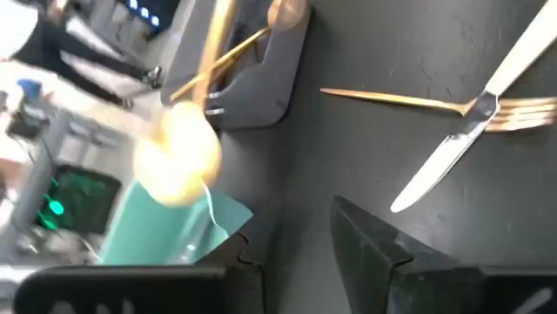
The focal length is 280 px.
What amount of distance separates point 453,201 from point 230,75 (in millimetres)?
280

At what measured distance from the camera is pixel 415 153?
21.8 cm

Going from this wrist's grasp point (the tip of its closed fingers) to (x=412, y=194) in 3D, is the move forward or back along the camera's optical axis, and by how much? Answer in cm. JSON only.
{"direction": "forward", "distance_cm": 9.9}

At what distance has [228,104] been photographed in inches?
11.04

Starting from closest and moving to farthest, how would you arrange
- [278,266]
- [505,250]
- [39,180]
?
1. [505,250]
2. [278,266]
3. [39,180]

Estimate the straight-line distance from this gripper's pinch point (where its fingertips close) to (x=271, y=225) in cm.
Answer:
3.4

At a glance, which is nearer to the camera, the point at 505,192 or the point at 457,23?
the point at 505,192

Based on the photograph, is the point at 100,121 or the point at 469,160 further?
the point at 100,121

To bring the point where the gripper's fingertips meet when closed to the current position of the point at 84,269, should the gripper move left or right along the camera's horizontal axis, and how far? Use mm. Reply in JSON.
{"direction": "left", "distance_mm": 35}

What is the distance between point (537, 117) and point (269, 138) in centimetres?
22.7

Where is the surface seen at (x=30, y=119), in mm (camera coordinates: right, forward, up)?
(-2112, 2345, 332)

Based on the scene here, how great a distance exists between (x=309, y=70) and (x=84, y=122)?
9.451 feet

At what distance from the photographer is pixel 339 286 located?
218 millimetres

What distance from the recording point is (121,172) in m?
2.485

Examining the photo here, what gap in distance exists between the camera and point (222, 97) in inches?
10.49

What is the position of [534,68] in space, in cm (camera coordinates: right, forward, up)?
(17.2, 19.0, 6.2)

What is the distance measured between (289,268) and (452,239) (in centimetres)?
13.1

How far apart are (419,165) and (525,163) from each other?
0.203 feet

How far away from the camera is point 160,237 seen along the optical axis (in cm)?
31.9

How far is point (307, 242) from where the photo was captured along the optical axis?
248mm

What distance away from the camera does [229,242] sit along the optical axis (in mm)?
69

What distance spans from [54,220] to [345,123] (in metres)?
2.648

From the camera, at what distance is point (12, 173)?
7.360 feet

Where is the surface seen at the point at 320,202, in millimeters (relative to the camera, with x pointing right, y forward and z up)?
(35, 254, -39)

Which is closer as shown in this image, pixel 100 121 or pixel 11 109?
pixel 11 109

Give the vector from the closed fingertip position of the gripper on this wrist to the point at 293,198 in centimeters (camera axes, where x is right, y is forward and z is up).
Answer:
(0.2, 16.3, -1.8)

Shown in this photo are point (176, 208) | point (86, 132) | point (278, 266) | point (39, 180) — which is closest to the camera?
point (278, 266)
